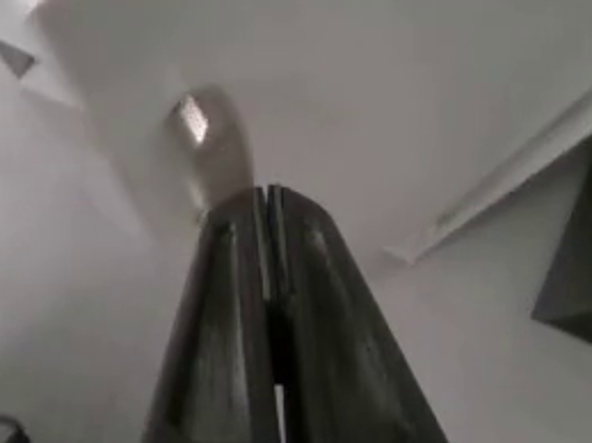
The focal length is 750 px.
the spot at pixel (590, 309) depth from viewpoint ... 769 mm
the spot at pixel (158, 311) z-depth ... 880 mm
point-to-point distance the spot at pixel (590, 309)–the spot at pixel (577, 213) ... 165 mm
